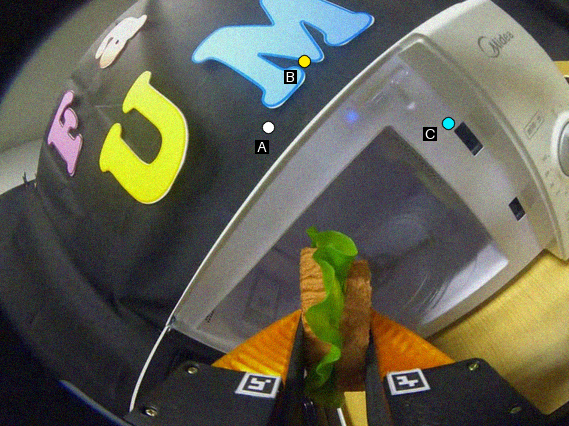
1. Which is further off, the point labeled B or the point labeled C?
point labeled B
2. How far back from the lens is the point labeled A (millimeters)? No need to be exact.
443
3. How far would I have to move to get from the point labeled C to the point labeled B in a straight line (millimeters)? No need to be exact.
409
